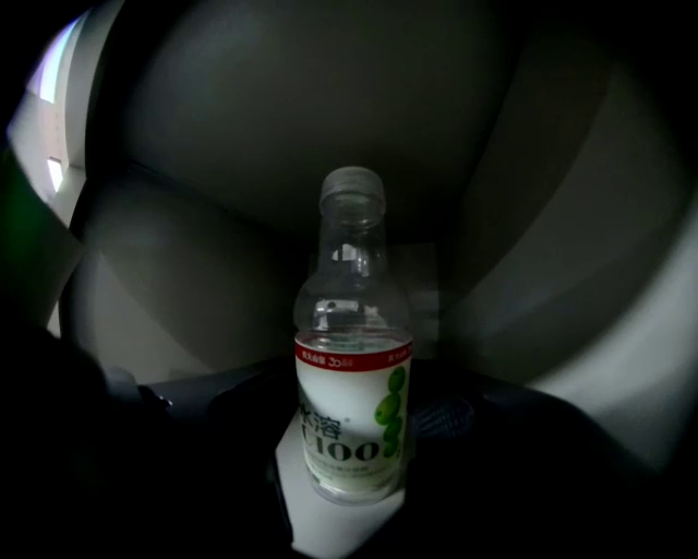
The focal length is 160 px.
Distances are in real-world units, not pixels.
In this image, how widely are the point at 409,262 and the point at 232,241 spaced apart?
0.306 meters

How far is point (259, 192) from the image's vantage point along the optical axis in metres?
0.148

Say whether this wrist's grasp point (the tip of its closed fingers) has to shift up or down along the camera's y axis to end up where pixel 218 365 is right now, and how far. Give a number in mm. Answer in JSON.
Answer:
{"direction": "down", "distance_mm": 52}

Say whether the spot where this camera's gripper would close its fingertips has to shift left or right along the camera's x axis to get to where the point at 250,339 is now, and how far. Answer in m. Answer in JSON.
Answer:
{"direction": "left", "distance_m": 0.143}

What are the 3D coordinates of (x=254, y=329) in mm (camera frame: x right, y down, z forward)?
(-148, 76, 224)

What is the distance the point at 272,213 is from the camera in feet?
0.630

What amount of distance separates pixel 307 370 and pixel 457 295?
0.656ft

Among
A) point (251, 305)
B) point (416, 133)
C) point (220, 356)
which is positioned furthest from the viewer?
point (251, 305)

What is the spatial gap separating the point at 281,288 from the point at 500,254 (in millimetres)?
318

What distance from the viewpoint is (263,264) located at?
0.828 feet

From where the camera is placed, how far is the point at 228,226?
0.604 ft

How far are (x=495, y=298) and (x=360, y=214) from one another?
115 millimetres

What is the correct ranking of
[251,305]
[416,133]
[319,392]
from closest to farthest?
[319,392] → [416,133] → [251,305]

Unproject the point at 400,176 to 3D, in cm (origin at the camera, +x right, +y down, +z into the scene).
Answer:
(4.4, -9.2, 13.0)

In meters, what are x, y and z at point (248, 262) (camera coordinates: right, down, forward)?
(-0.153, -0.025, 0.219)

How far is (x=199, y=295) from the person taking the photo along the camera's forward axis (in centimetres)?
14.4

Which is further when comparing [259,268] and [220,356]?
[259,268]

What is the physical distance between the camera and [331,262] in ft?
0.264

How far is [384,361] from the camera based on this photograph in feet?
0.200

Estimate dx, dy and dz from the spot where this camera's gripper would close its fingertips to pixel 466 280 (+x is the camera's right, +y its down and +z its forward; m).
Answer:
(0.133, -0.052, 0.054)

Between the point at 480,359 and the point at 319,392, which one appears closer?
the point at 319,392

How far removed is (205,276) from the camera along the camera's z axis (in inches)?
6.06

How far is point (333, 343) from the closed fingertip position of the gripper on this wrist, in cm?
5.1

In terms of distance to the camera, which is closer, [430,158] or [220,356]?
[430,158]

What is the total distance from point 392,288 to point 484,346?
111 millimetres

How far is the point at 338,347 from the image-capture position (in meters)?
0.062

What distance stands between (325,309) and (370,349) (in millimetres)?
26
